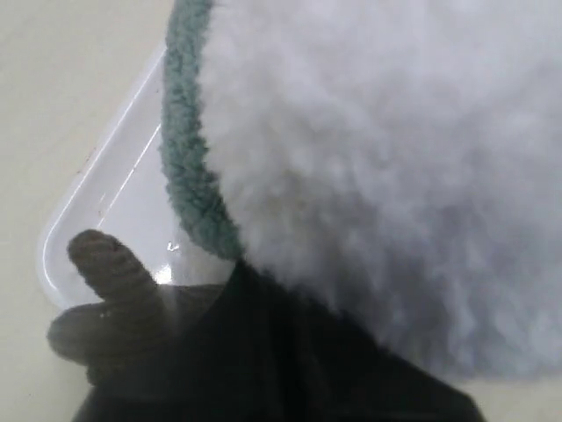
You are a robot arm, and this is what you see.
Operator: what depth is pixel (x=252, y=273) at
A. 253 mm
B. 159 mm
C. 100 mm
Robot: C. 100 mm
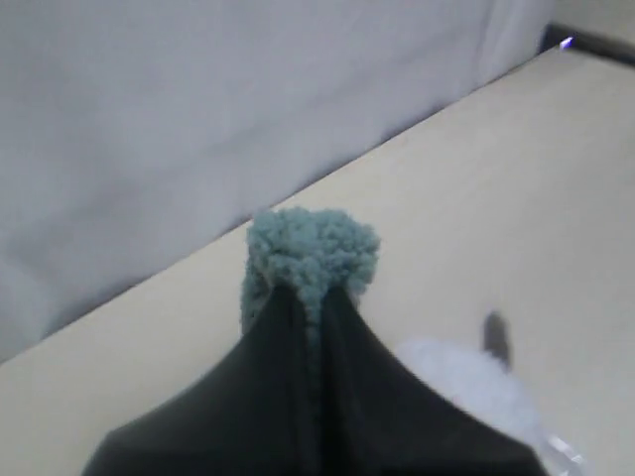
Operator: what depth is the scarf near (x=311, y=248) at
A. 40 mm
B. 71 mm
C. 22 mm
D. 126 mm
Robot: D. 126 mm
